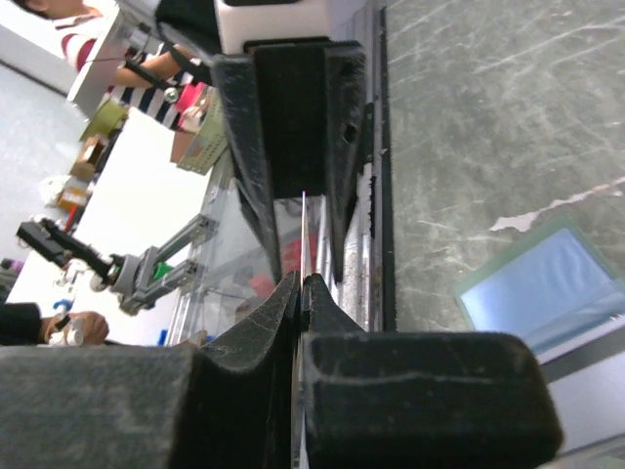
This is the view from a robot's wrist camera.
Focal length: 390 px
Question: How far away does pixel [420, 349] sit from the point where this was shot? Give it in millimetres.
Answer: The camera is 34 mm from pixel [420, 349].

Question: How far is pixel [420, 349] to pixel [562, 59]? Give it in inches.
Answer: 15.9 in or so.

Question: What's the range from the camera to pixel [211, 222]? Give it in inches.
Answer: I'd say 35.3 in.

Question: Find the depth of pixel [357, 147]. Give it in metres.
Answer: Maybe 0.227 m.

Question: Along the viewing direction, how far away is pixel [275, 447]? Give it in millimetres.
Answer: Roughly 68 mm.

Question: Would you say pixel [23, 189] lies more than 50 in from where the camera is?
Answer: yes

